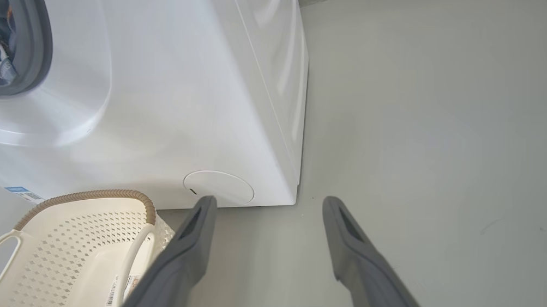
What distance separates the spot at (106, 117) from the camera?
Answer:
30.3 cm.
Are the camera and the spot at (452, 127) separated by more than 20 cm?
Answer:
Yes.
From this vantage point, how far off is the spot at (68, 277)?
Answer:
45.7 cm.
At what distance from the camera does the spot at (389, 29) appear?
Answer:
72.9 cm.
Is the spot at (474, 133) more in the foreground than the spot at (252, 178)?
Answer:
No.
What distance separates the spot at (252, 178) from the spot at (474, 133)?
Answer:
37.7 cm.
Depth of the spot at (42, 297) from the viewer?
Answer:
41.2 cm.
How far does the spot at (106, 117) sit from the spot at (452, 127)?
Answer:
53.0 cm.
